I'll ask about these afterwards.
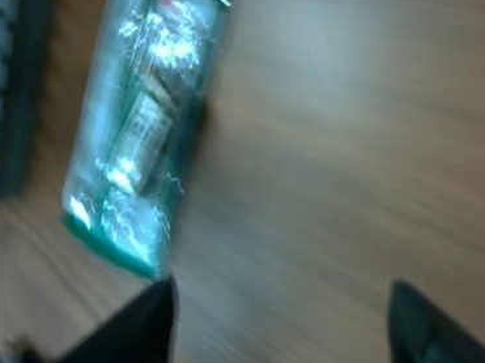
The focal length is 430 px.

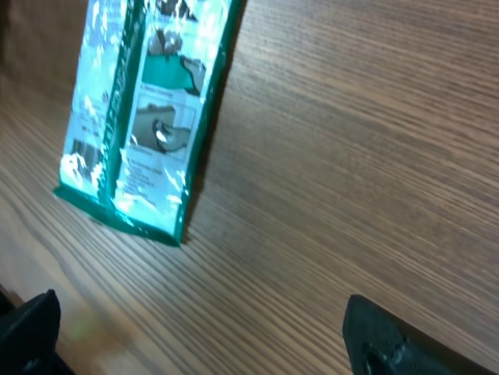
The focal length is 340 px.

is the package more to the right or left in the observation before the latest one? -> left
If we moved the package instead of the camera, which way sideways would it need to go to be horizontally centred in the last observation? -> right
